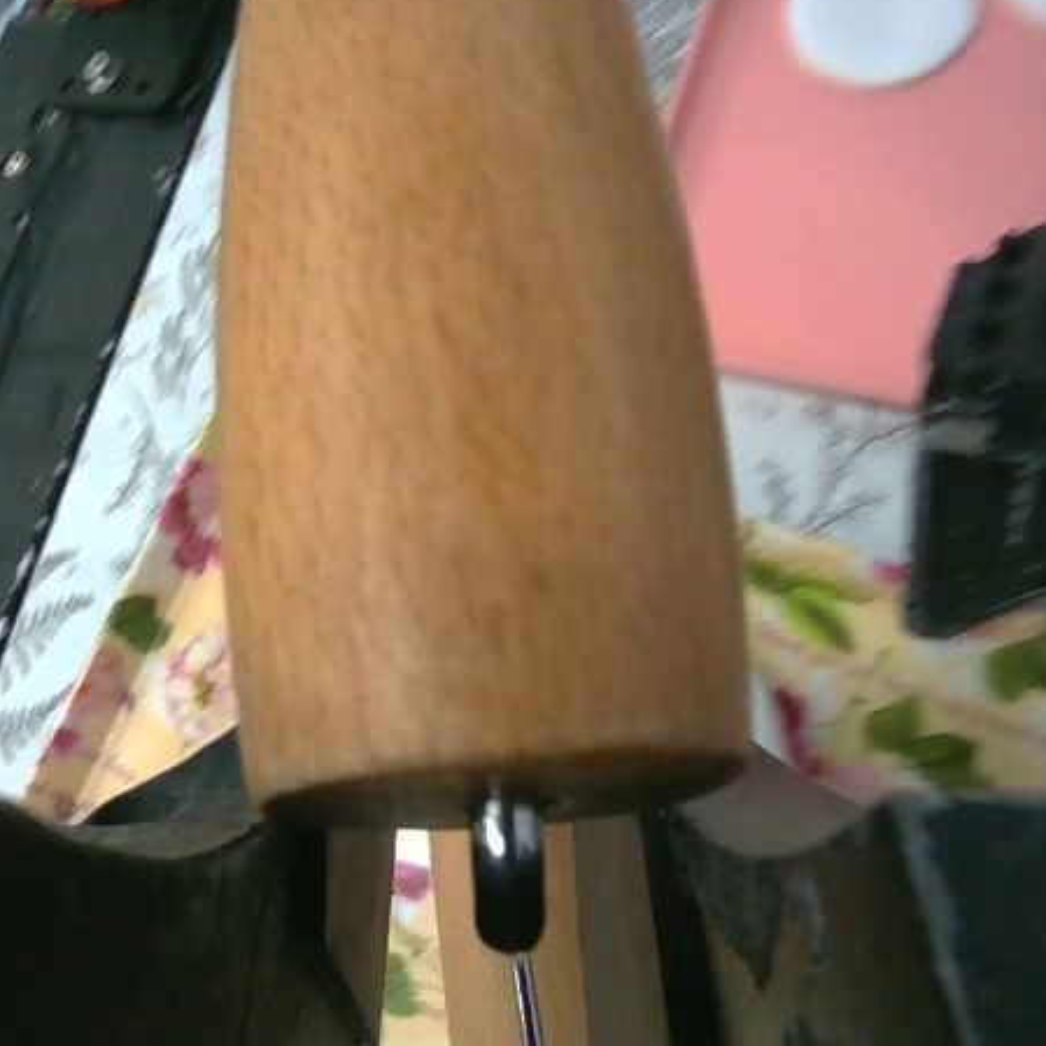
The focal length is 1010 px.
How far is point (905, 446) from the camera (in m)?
0.302
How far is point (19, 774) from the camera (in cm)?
33.9
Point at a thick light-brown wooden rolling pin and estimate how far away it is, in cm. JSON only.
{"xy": [478, 520], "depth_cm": 5.7}
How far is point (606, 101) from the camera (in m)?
0.070
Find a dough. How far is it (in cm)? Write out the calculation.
Position in the image: (884, 8)
Opposite edges: (786, 11), (979, 11)
Apparent size = 979 - 786 = 193 px
Actual size ≈ 6.4 cm
Depth = focal length * actual size / apparent size = 1010 * 6.4 / 193 = 33.5 cm
